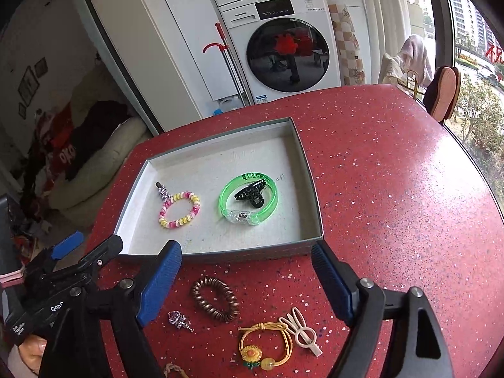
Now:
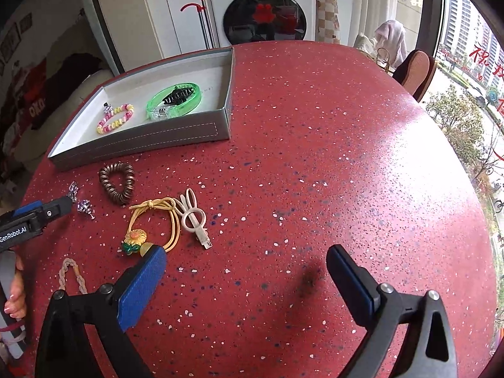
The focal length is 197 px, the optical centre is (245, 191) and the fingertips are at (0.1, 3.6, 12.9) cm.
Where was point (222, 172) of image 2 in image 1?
[322, 289]
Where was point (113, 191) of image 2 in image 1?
[214, 311]
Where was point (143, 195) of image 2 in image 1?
[247, 312]
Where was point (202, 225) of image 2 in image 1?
[314, 342]
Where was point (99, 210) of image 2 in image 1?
[197, 323]
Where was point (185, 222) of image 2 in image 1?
[298, 340]
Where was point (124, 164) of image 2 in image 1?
[217, 281]
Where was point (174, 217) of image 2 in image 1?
[286, 335]
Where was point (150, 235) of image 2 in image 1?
[264, 349]
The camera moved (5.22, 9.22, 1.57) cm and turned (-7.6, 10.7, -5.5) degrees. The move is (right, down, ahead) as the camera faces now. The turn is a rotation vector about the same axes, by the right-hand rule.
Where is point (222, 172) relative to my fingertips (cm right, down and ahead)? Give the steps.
Match in image 1: (322, 289)
Lens distortion: too large to triangulate
Estimated depth ≈ 16.7 cm
Right of the camera = (x - centre x) · depth / focal length = (222 - 245) · 16.7 / 197 = -1.9 cm
Down from the camera = (y - centre y) · depth / focal length = (172 - 191) · 16.7 / 197 = -1.6 cm
From the fingertips = (right, down, depth) - fingertips = (-1.9, -1.6, 16.7) - (0.1, 3.6, 12.9) = (-2.0, -5.2, 3.8) cm
If I closed now, would that point be between the fingertips? no
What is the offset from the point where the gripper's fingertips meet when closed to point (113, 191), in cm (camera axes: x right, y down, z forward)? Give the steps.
Match in image 1: (214, 311)
Lens distortion: too large to triangulate
Estimated depth ≈ 15.7 cm
Right of the camera ≈ -12.6 cm
Down from the camera ≈ 0.0 cm
From the fingertips = (right, down, depth) - fingertips = (-12.6, 0.0, 15.7) - (0.1, 3.6, 12.9) = (-12.7, -3.6, 2.8) cm
If I closed now, would that point be between the fingertips? no
